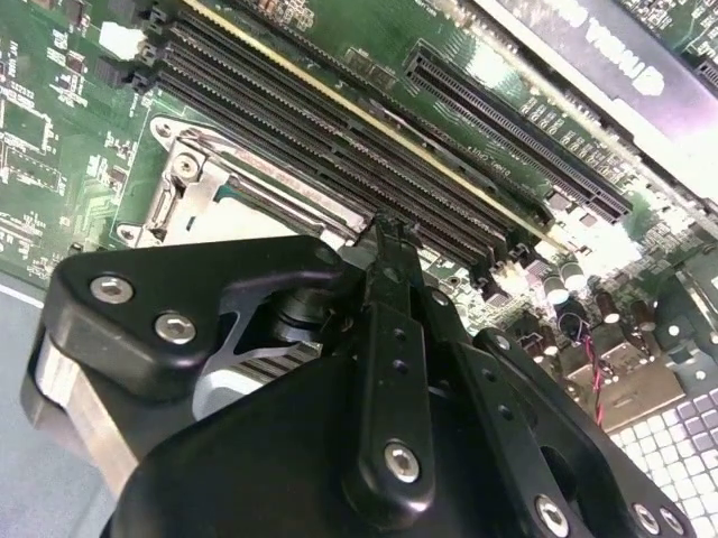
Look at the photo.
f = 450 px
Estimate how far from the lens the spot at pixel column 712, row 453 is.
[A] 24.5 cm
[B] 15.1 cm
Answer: B
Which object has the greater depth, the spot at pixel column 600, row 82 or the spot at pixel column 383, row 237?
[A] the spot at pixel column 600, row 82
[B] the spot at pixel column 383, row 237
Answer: B
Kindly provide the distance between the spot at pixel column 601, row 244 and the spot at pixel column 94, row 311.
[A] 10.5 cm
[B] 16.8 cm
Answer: B
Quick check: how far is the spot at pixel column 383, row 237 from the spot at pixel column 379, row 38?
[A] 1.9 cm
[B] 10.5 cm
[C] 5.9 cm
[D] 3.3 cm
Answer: C
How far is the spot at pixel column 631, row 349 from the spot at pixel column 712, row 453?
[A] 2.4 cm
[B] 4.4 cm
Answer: B
